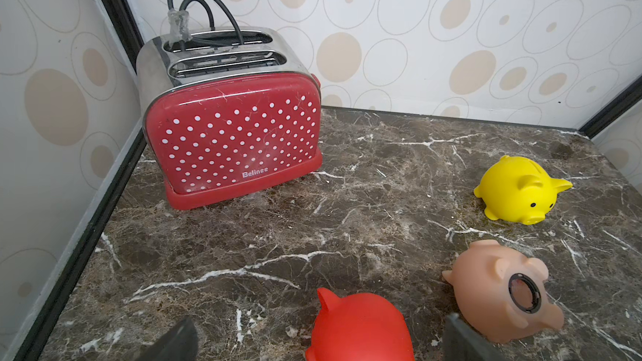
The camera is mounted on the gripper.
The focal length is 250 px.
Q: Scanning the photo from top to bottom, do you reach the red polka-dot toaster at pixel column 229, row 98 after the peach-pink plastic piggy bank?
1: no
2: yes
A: 1
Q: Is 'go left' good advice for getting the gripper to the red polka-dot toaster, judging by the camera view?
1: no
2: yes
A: 2
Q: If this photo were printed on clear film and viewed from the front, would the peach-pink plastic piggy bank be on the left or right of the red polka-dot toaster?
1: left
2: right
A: 2
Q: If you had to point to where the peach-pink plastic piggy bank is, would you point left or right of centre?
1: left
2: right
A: 2
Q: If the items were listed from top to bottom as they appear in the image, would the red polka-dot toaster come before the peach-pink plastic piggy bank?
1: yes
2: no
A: 1
